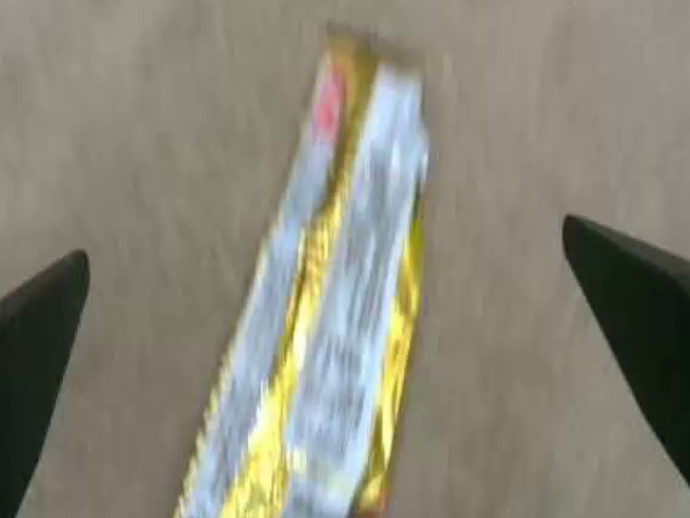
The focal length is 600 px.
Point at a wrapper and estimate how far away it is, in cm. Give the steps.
Location: (282, 500)
Opposite edges: (237, 326), (403, 380)
Size in the image = √((403 - 237)² + (380 - 326)²) = 175 px
Physical size ≈ 6.4 cm
Depth = focal length × physical size / size in the image = 600 × 6.4 / 175 = 21.9 cm
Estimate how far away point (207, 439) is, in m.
0.207
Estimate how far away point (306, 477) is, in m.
0.204
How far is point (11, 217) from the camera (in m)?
0.236
